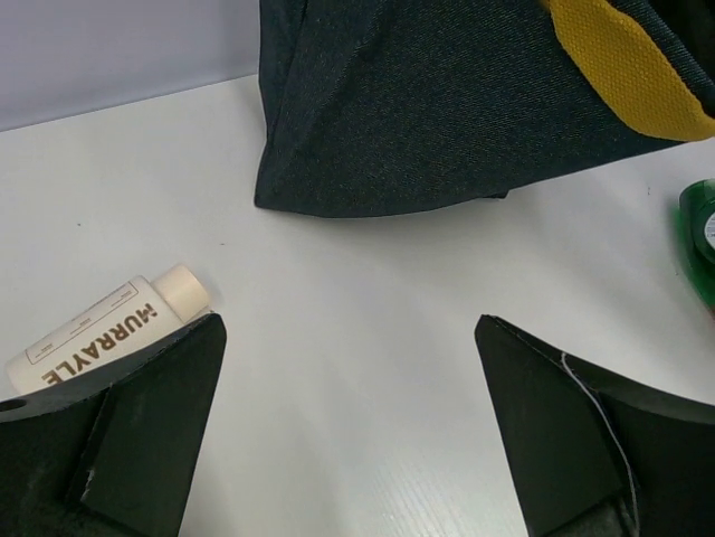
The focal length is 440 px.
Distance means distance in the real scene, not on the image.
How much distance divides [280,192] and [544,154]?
0.888ft

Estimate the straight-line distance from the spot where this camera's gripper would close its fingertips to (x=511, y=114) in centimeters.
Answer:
19.4

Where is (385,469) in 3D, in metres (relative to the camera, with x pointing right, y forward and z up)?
(0.022, 0.364, -0.165)

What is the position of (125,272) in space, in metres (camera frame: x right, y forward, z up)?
(-0.241, 0.446, 0.000)

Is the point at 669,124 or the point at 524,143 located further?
the point at 524,143

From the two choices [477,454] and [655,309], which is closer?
[477,454]

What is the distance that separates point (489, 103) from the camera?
27.1cm

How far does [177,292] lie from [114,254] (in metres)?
0.133

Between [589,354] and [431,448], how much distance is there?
0.621 ft

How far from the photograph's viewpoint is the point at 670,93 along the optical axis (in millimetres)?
208

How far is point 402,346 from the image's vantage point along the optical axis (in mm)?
423

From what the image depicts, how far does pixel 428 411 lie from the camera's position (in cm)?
39.1

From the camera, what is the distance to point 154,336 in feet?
1.172

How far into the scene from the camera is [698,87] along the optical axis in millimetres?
202

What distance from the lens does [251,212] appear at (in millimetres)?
497

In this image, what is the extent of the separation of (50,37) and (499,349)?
62.2 cm

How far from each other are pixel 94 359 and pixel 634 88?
396 mm

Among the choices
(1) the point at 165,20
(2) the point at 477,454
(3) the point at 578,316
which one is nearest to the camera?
(2) the point at 477,454

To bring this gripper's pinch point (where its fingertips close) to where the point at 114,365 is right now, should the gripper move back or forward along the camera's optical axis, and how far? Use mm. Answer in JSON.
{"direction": "back", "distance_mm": 50}

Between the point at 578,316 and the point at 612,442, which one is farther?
the point at 578,316

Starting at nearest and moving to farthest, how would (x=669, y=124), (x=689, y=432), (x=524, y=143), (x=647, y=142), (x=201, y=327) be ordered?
(x=689, y=432) < (x=201, y=327) < (x=669, y=124) < (x=647, y=142) < (x=524, y=143)

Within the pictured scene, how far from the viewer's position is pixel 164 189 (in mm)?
507

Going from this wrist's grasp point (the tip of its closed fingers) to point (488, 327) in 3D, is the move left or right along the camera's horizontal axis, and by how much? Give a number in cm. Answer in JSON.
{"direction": "right", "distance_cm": 4.5}

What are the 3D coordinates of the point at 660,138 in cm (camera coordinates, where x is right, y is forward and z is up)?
(16.4, 23.4, 7.3)

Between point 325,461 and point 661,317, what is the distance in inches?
14.97

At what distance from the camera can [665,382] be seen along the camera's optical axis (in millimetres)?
421

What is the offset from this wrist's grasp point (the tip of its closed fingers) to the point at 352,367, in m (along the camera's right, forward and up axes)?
(-0.004, 0.259, -0.069)
